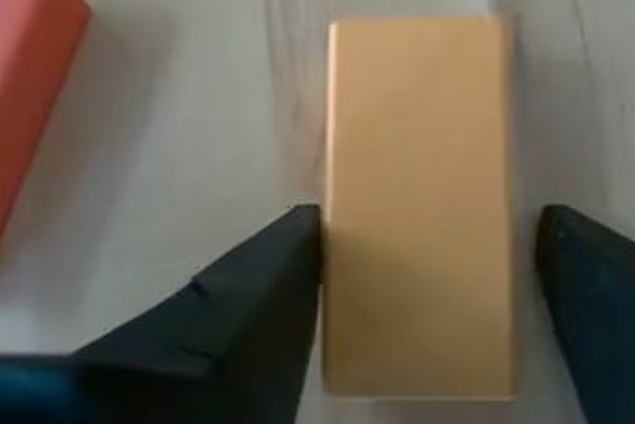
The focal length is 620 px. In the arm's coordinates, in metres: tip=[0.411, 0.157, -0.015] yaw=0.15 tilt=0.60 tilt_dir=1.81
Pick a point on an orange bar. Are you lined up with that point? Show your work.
Orange bar: pixel (416, 337)
Where the gripper would land if it went straight down: (442, 237)
Error right in the picture ≈ -0.004 m
Error up in the picture ≈ -0.016 m
Picture right, in the arm's axes = (cos(yaw), sin(yaw)) = (cos(0.15), sin(0.15)) = (0.989, 0.149)
Picture up, in the arm's axes = (-sin(yaw), cos(yaw)) = (-0.149, 0.989)
Move = error right · picture right + error up · picture up = -0.004 · (0.989, 0.149) + (-0.016) · (-0.149, 0.989) = (-0.002, -0.016) m
New position = tip + move = (0.411, 0.157) + (-0.002, -0.016) = (0.409, 0.141) m
Length of the move = √((-0.002)² + (-0.016)²) = 0.016 m
Lined up (within 0.02 m)? 0.016 < 0.02, so yes
